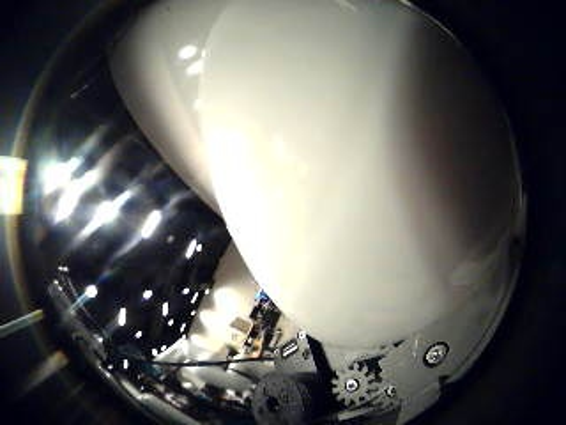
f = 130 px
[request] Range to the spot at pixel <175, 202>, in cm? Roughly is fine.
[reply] 305 cm.
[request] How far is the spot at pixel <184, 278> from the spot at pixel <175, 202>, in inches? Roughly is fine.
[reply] 102 in.
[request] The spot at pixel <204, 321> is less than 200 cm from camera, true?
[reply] No.
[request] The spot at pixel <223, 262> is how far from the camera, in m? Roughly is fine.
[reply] 5.42 m.
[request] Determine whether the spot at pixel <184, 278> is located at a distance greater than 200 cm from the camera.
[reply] Yes.
